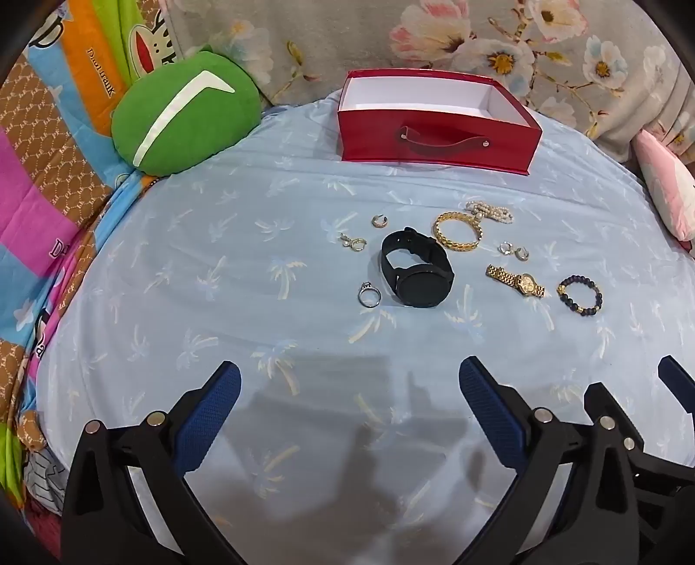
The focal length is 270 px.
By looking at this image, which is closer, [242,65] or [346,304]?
[346,304]

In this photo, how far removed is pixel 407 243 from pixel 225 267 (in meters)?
0.200

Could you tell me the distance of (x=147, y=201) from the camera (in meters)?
0.403

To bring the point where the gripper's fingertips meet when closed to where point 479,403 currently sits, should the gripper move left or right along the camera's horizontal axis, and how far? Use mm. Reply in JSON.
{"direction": "right", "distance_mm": 52}

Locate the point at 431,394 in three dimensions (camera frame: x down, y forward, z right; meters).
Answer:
(0.086, 0.186, 0.064)

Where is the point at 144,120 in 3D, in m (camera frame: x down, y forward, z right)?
(-0.333, 0.353, -0.419)

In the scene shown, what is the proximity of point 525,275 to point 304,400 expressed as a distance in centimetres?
24.0

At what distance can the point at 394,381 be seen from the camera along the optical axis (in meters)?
0.196

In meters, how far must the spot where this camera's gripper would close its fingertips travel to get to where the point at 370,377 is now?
0.081

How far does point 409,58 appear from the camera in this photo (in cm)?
43.1

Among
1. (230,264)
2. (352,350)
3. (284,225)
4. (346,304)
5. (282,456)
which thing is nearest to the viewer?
(282,456)

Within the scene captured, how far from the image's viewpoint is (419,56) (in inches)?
16.64

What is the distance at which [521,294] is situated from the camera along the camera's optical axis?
0.230 meters

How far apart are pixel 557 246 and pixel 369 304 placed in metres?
0.261

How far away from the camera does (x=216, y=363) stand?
0.696 feet

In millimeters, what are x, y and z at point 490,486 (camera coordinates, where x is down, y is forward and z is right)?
(153, 134, 107)

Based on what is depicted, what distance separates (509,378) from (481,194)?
0.253 metres

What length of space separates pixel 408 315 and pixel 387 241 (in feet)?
0.246

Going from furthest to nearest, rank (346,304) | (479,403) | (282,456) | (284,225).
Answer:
(284,225) → (346,304) → (282,456) → (479,403)

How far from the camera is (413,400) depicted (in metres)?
0.185

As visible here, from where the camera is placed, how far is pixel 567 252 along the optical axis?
25.7 centimetres

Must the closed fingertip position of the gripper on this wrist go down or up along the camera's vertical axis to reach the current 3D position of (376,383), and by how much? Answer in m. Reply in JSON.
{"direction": "down", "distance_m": 0.044}

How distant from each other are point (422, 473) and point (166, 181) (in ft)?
2.032

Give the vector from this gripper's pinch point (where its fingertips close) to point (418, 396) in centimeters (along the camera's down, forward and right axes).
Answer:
(5.3, 5.6, 5.4)

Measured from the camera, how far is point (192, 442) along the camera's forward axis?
63mm

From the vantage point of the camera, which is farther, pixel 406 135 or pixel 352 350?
pixel 406 135
